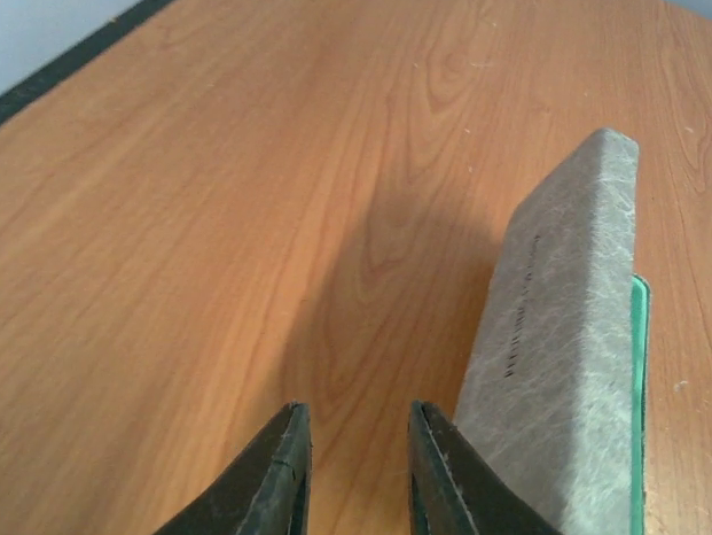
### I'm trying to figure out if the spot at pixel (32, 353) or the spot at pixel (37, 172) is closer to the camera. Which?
the spot at pixel (32, 353)

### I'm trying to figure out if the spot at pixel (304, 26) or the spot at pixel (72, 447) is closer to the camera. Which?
the spot at pixel (72, 447)

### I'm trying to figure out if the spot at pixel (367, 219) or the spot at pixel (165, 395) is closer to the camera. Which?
the spot at pixel (165, 395)

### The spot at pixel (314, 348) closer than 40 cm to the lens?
yes

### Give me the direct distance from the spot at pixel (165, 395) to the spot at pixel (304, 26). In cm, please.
roughly 26.9 cm

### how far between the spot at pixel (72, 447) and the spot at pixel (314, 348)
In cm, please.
roughly 9.3 cm

